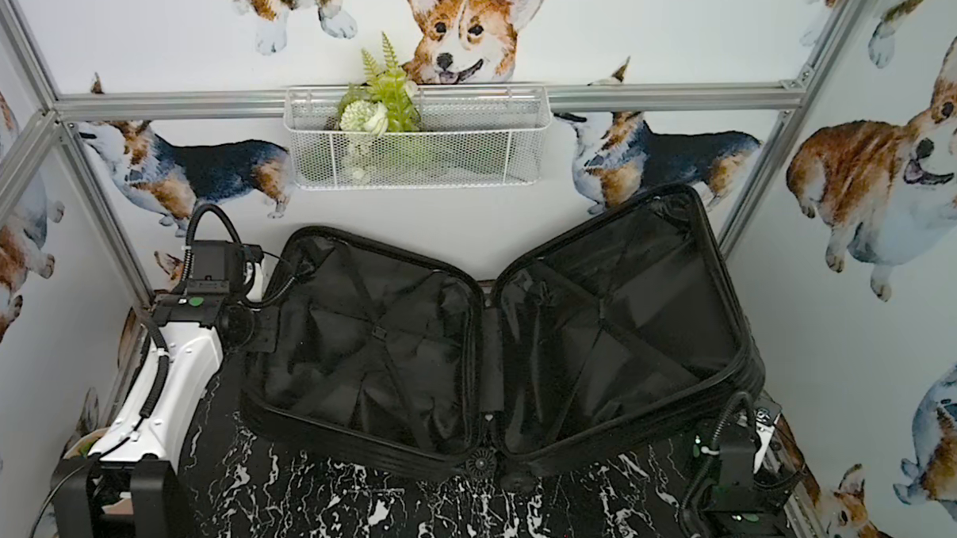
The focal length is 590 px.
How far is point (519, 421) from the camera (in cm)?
92.9
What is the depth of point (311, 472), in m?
0.976
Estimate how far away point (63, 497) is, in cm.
47.0
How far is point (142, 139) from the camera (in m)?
1.008
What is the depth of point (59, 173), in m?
0.999
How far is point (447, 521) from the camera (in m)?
0.922
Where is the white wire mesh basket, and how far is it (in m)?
(331, 148), 0.876 m
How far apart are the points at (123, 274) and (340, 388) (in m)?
0.556
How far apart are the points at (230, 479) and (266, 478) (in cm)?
5.9
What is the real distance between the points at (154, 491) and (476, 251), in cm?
89.3
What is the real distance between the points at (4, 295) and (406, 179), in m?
0.601
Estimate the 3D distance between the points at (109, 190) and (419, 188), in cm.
57.9
